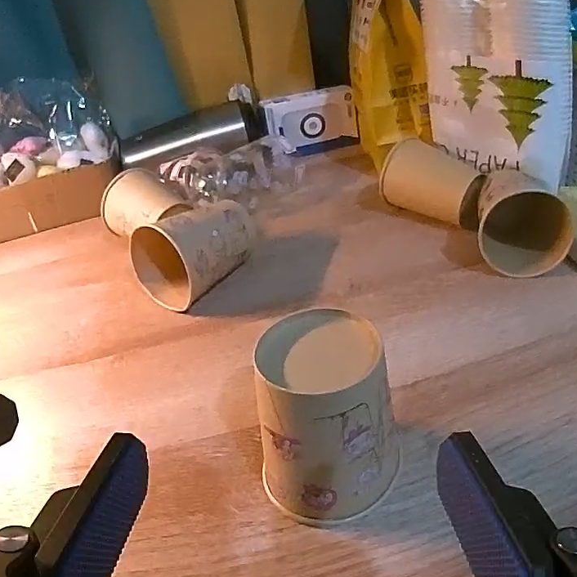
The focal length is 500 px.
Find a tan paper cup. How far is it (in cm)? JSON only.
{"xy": [319, 361], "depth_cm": 20.5}
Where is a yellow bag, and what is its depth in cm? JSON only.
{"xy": [387, 59], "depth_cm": 47.2}
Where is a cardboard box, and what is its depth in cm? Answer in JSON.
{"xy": [60, 199], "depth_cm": 53.4}
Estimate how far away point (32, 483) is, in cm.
25.9
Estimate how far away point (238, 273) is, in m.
0.417
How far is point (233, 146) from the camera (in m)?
0.549
